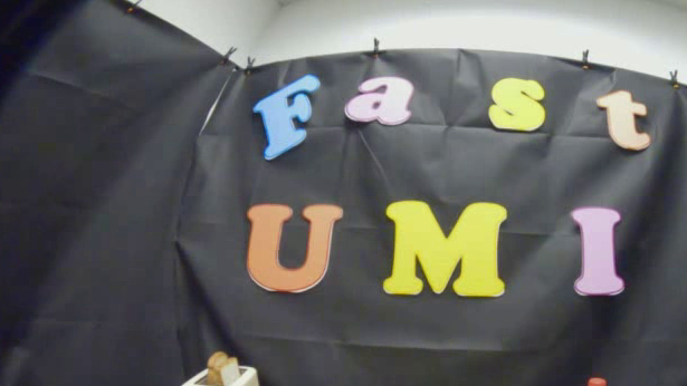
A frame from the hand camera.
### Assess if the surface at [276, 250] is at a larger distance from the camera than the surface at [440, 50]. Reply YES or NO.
NO

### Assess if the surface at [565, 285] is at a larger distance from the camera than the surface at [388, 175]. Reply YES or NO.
NO

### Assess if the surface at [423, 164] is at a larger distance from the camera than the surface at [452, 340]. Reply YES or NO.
YES

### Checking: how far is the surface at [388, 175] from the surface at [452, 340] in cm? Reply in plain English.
The surface at [388, 175] and the surface at [452, 340] sit about 60.0 centimeters from each other.

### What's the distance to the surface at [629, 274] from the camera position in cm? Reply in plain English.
The estimated depth of the surface at [629, 274] from the camera is 79.6 centimeters.

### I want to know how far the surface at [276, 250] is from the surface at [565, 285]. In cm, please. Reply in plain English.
Going straight from the surface at [276, 250] to the surface at [565, 285] covers 88.7 centimeters.

